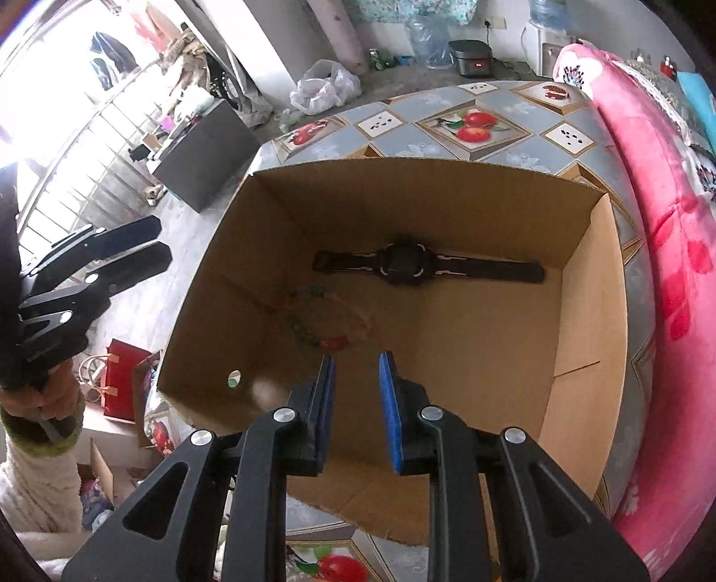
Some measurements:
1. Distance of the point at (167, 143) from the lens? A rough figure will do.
1051 mm
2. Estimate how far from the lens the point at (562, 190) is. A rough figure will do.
134 mm
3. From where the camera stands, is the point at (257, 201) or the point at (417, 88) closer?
the point at (257, 201)
